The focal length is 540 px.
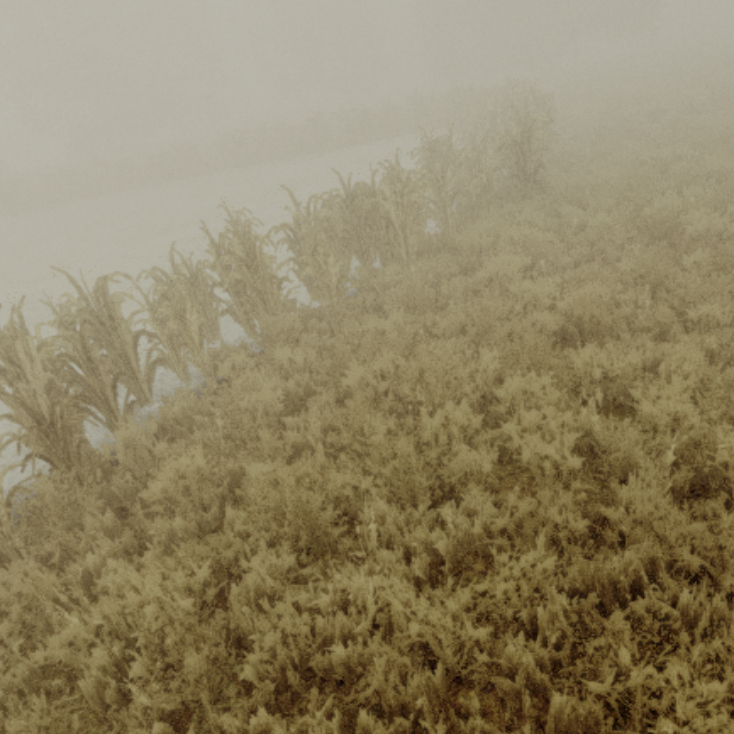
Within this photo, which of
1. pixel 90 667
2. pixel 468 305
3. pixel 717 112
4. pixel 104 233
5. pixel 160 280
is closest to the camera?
pixel 90 667

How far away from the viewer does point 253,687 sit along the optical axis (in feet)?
11.2

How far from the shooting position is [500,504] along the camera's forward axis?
437 centimetres

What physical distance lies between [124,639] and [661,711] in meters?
3.38

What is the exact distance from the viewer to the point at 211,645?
11.4 ft

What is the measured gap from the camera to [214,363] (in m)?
7.80

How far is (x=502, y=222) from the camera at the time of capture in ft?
30.2

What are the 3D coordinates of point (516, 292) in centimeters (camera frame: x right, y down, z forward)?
(195, -98, 704)

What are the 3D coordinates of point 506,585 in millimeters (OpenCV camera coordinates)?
(841, 1318, 3301)

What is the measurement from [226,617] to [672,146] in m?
13.6

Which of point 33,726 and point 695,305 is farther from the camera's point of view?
point 695,305

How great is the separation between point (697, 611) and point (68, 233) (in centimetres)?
2472

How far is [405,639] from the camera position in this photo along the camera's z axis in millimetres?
3251

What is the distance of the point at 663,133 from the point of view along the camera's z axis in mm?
13854

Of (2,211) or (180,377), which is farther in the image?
(2,211)

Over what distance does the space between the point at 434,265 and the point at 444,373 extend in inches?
124

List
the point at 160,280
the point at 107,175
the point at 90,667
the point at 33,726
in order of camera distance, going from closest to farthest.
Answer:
the point at 33,726, the point at 90,667, the point at 160,280, the point at 107,175

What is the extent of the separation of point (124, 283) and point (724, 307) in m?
13.7

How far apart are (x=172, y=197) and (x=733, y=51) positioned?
33.2 meters

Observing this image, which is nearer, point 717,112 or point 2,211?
point 717,112

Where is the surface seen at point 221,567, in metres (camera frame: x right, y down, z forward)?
(-1.16, 1.59, 4.38)

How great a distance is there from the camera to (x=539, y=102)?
1522 centimetres
